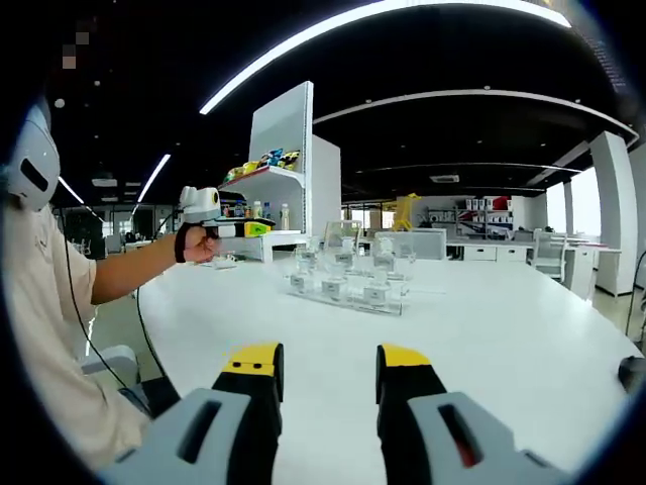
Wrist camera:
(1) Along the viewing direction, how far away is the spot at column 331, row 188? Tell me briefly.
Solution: Close to 147.0 inches.
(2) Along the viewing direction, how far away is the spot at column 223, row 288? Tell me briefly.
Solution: Close to 23.8 inches.
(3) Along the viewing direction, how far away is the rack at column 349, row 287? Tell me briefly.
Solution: Close to 19.0 inches.
